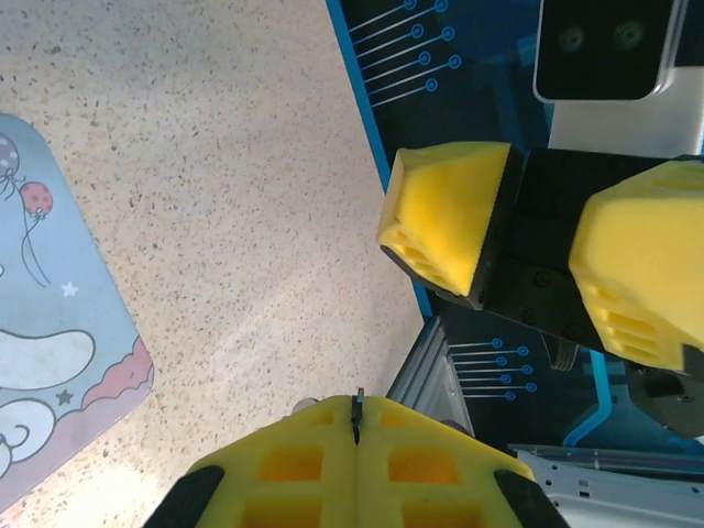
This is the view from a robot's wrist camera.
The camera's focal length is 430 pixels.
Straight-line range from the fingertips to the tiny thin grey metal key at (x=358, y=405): 11 mm.
